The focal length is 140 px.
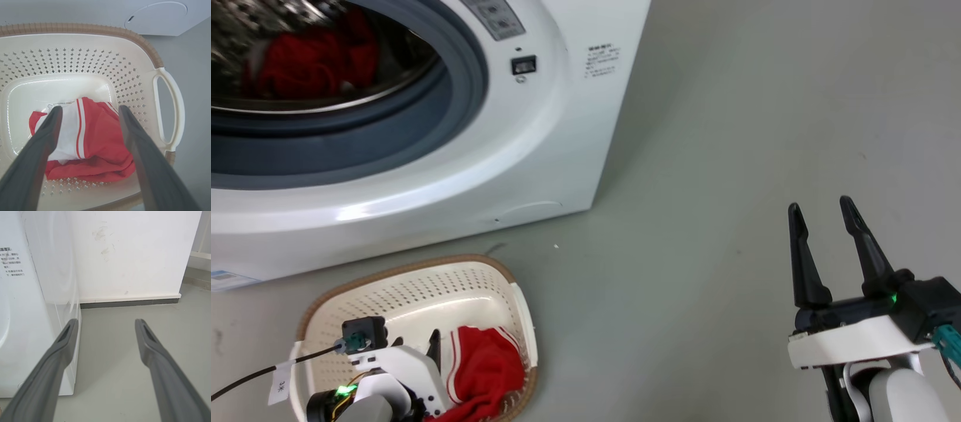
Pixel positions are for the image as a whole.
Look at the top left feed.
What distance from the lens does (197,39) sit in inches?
16.96

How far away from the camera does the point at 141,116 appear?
270 millimetres

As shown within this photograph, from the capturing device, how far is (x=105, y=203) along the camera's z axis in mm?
195

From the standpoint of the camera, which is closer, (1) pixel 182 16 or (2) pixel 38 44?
(2) pixel 38 44

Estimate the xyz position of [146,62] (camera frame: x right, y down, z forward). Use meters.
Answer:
(0.062, -0.067, 0.229)

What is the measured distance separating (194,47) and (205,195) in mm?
413

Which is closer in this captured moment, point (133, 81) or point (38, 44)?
point (38, 44)

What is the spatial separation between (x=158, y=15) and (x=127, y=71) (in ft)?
0.364

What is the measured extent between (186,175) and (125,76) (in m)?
0.320

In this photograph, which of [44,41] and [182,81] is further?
[182,81]

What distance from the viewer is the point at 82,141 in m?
0.255

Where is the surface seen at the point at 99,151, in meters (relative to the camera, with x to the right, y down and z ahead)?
(-0.010, 0.075, 0.236)

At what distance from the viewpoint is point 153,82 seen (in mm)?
232

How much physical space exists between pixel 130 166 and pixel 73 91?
197mm

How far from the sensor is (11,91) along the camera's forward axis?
0.283 metres

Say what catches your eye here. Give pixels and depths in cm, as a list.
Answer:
- basket (38,28): 16.7 cm

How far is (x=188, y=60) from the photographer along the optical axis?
41.9cm

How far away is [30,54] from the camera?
21.7 cm
